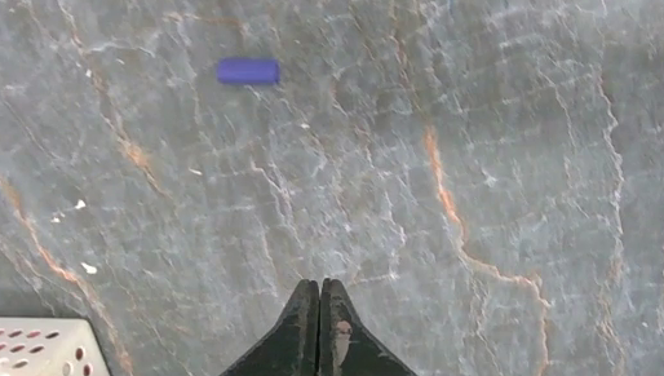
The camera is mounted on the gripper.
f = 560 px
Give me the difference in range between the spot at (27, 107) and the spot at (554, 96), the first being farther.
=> 60mm
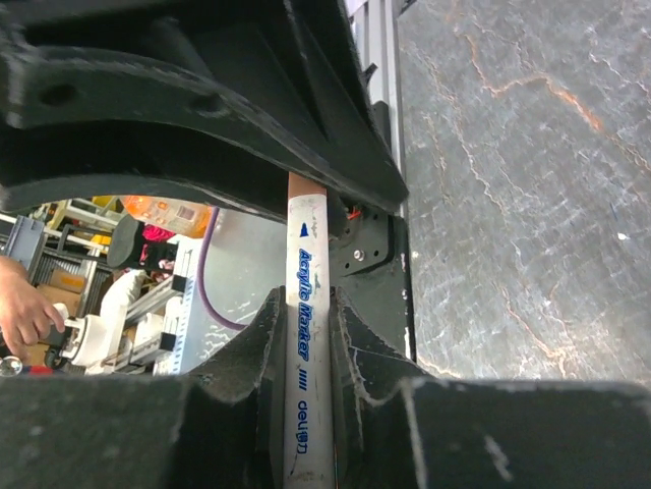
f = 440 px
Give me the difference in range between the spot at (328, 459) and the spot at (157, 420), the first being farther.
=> 69mm
